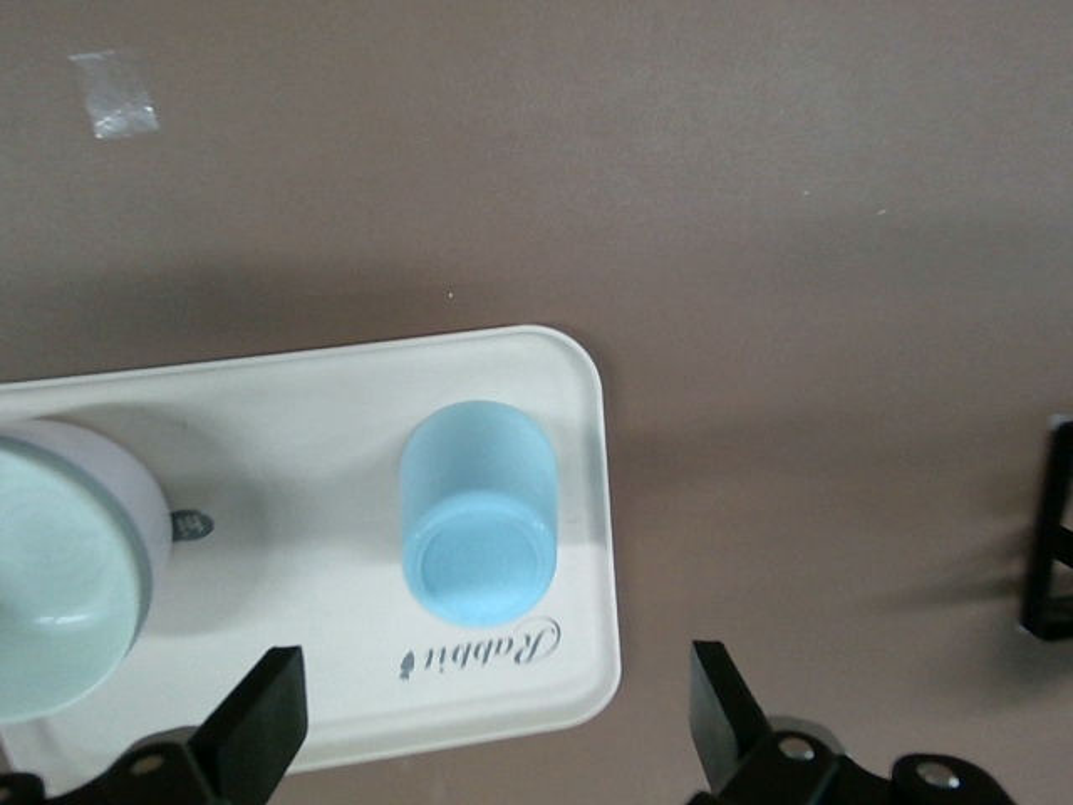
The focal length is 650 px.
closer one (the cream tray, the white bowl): white bowl
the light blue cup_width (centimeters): 5.9
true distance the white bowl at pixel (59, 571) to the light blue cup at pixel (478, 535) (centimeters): 20.2
